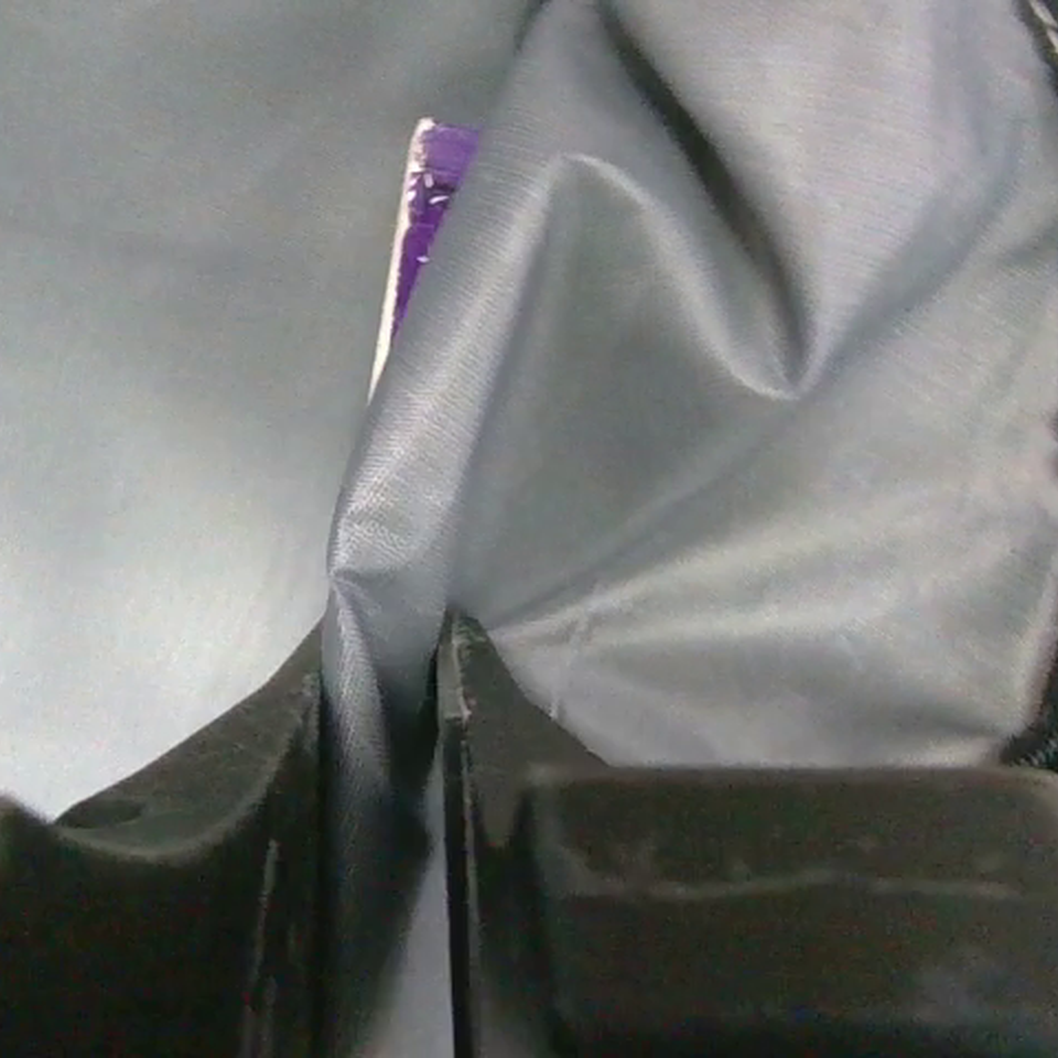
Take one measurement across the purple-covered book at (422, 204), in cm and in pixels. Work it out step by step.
Real span: about 3.9 cm
Endpoints: (377, 344), (449, 126)
Apparent span = sqrt((449 - 377)^2 + (344 - 126)^2) = 230 px
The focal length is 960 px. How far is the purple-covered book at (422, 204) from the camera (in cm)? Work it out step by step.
Distance from the camera = focal length * real span / apparent span = 960 * 3.9 / 230 = 16.3 cm
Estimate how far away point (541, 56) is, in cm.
15.4
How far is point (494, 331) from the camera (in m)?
0.147
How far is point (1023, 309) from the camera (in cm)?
16.7
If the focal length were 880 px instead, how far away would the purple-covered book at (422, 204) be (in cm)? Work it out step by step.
Distance from the camera = focal length * real span / apparent span = 880 * 3.9 / 230 = 14.9 cm
